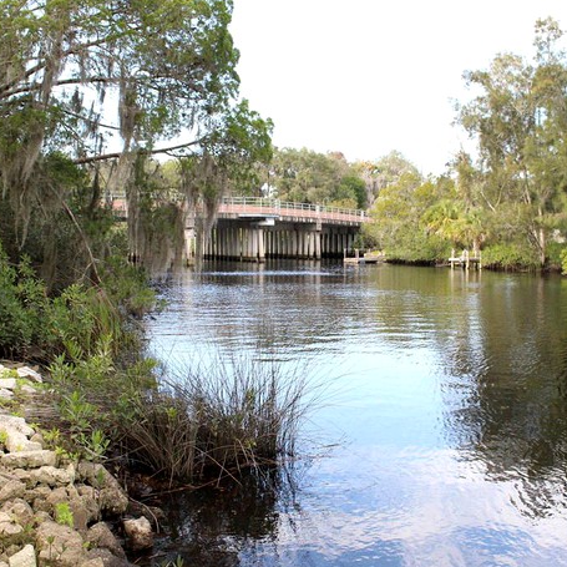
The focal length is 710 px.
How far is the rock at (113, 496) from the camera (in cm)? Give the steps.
Edge pixels: (113, 481), (113, 515)
Physical span ~ 29.7 cm
Apparent span = 515 - 481 = 34 px
Depth = focal length * physical span / apparent span = 710 * 29.7 / 34 = 620.2 cm
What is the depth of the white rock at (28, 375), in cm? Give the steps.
Edge pixels: (15, 371), (42, 379)
Physical span ~ 35.7 cm
Apparent span = sqrt((42 - 15)**2 + (379 - 371)**2) = 28 px
Depth = focal length * physical span / apparent span = 710 * 35.7 / 28 = 905.3 cm
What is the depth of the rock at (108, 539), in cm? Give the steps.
Edge pixels: (95, 523), (123, 557)
Physical span ~ 33.9 cm
Apparent span = sqrt((123 - 95)**2 + (557 - 523)**2) = 44 px
Depth = focal length * physical span / apparent span = 710 * 33.9 / 44 = 547.0 cm
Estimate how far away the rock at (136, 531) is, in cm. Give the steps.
Edge pixels: (138, 517), (138, 551)
Physical span ~ 28.2 cm
Apparent span = 551 - 517 = 34 px
Depth = focal length * physical span / apparent span = 710 * 28.2 / 34 = 588.9 cm
